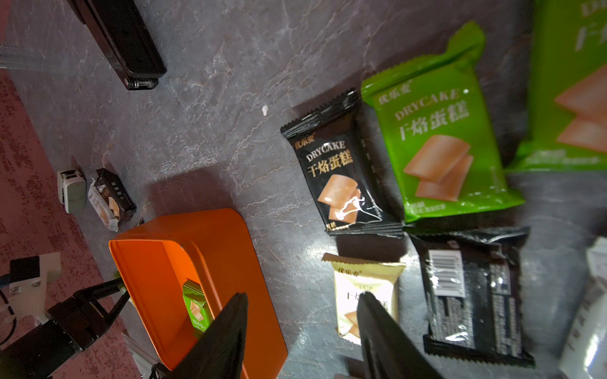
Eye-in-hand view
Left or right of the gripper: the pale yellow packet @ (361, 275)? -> Right for the pale yellow packet @ (361, 275).
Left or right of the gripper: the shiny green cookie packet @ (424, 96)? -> Right for the shiny green cookie packet @ (424, 96).
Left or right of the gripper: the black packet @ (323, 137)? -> Right for the black packet @ (323, 137).
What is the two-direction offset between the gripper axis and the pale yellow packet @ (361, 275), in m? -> Move the gripper 0.042 meters right and 0.030 meters down.
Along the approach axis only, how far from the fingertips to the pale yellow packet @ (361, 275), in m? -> It's 0.044 meters.
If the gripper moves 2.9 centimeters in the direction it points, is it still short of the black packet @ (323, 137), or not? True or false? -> true
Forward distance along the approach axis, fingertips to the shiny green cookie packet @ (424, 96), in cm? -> About 4.6 centimeters.
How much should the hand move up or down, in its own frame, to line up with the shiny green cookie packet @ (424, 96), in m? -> It's 0.078 meters up.
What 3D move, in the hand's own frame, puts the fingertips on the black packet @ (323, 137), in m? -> The hand-frame displacement from the fingertips to the black packet @ (323, 137) is 0.013 meters right, 0.054 meters up and 0.066 meters forward.
